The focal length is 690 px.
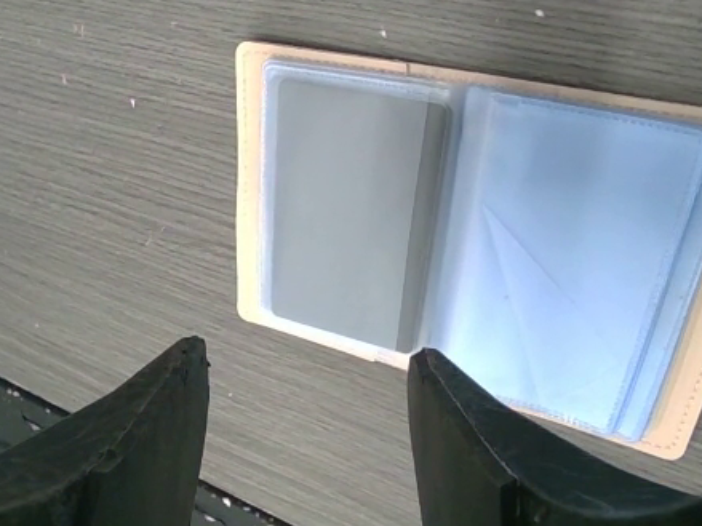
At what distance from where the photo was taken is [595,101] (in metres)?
0.19

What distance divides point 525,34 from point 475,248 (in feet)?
0.20

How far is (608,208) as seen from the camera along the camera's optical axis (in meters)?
0.19

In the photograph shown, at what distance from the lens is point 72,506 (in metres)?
0.06

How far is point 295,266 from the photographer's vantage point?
241 mm

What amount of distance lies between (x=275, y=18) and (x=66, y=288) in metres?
0.17

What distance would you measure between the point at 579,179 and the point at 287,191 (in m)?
0.09

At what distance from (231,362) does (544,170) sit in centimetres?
15.4

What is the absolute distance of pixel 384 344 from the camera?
240 millimetres

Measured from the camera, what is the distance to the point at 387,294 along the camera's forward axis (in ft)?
0.76

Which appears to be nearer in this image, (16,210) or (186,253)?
(186,253)

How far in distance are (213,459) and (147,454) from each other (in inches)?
9.27

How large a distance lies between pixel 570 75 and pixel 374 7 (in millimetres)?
60

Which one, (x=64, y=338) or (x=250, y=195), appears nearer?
(x=250, y=195)

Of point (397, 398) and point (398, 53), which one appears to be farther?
point (397, 398)

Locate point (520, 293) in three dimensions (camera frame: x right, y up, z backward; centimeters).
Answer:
(5.1, -0.9, -21.2)

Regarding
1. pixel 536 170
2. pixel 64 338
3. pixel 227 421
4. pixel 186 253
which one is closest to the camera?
pixel 536 170

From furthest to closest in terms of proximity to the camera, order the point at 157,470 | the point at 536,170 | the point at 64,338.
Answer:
the point at 64,338
the point at 536,170
the point at 157,470

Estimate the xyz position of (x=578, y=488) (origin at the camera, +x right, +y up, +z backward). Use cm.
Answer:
(2.3, -2.3, -7.1)

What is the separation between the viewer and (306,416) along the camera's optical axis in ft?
0.92

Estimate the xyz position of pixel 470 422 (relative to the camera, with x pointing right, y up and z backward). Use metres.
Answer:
(0.016, -0.022, -0.096)

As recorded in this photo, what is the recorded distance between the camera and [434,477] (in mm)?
110

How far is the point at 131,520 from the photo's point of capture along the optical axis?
3.30 inches
